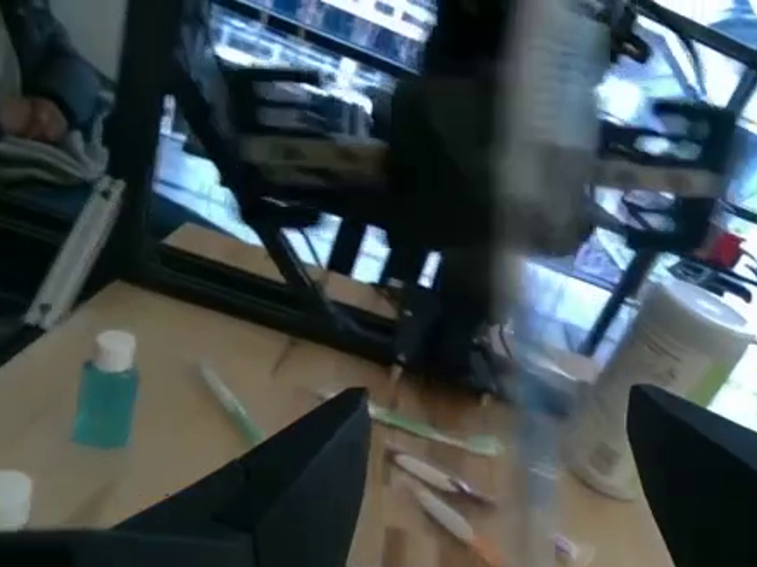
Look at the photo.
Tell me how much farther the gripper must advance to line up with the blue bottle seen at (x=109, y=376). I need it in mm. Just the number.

240

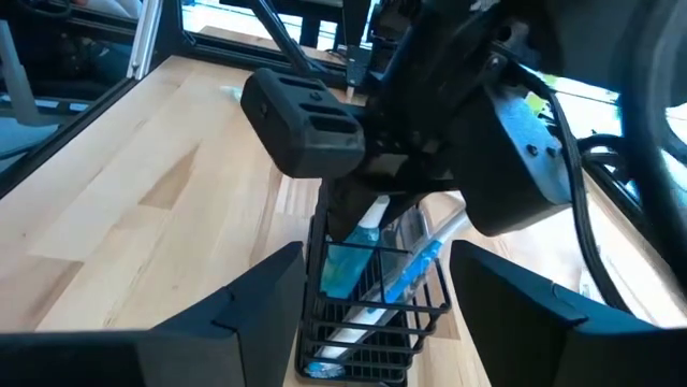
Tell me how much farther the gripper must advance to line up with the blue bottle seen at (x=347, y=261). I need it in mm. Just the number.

104

